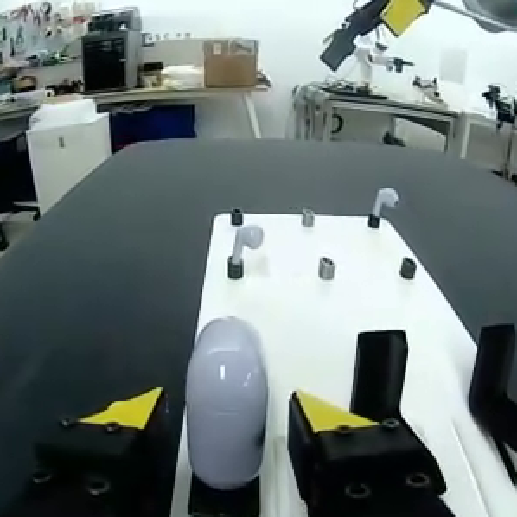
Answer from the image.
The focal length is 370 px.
Operator: width of the case? Give it in meters. Roughly is fine. Reply in plain English.
Robot: A grasp on the case requires a jaw opening of about 0.02 m.
Operator: What's the depth to the case? Give it in meters. Roughly is fine. Reply in plain English.
Robot: The range from the camera to the case is 0.09 m.
